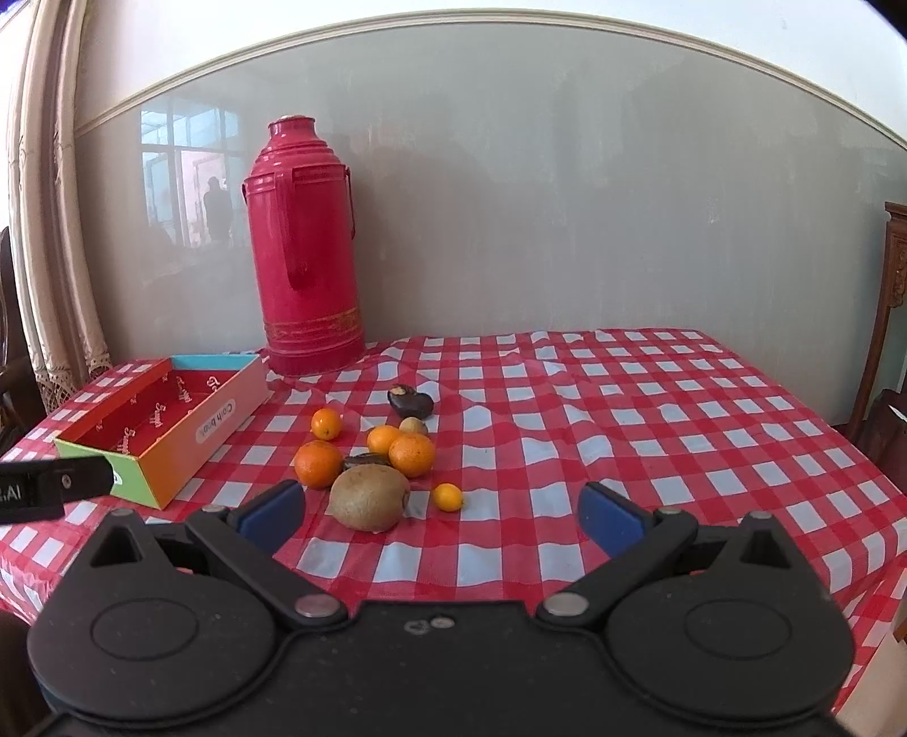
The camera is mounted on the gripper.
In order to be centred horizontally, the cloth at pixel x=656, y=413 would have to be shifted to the left.
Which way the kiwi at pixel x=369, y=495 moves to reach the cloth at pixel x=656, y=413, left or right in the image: right.
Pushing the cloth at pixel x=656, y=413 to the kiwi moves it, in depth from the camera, closer
